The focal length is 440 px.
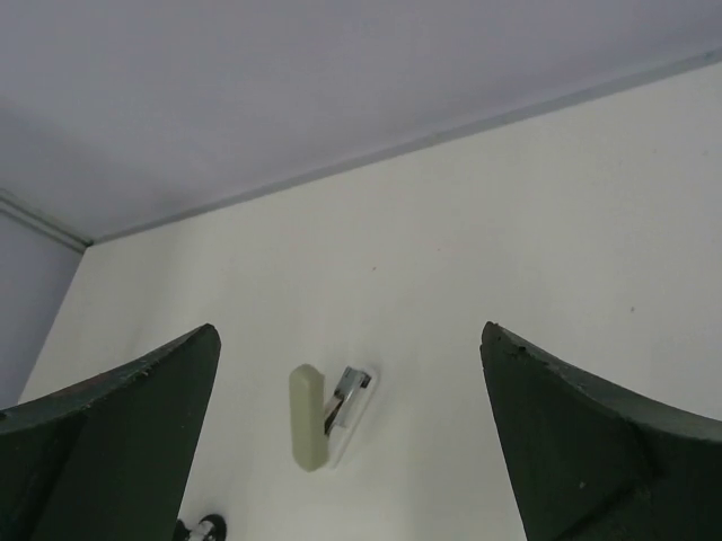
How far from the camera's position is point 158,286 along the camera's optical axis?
2.286ft

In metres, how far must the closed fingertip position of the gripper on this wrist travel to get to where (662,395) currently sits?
0.292

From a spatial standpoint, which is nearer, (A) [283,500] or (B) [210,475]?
(A) [283,500]

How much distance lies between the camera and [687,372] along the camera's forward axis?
320 mm

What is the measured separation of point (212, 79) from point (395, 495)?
0.506 metres

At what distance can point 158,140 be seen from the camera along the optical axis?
645 mm

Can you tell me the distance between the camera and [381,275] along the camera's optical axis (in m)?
0.494

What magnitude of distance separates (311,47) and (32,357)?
0.766 metres

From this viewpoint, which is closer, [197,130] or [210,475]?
[210,475]

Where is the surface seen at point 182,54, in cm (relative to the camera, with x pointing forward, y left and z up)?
(51.1, 20.9, 25.7)

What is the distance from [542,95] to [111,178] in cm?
67.1

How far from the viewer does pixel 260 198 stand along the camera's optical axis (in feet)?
2.214

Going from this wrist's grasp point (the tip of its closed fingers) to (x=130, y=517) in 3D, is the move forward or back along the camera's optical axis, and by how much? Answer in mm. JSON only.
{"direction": "back", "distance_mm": 59}

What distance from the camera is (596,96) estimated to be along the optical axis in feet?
1.561

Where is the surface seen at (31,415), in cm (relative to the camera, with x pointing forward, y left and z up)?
(7.3, 5.5, -2.4)

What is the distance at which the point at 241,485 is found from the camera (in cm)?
45.5

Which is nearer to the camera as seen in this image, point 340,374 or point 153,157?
point 340,374

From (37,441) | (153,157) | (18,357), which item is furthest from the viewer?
(18,357)

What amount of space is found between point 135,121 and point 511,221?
52.2 centimetres

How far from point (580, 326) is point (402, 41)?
343 millimetres

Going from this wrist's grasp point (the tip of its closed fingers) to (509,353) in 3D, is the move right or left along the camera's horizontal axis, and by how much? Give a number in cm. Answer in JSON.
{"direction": "right", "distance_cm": 4.5}

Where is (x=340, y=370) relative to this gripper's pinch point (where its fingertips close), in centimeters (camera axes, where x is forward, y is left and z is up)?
(31.4, 1.8, -8.0)

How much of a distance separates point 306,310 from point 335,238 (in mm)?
100

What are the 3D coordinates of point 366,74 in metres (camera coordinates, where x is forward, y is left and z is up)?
(0.515, -0.006, 0.234)

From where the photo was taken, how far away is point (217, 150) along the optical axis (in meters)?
0.653

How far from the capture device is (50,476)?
0.217 ft

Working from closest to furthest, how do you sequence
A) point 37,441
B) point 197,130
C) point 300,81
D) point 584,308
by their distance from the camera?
1. point 37,441
2. point 584,308
3. point 300,81
4. point 197,130
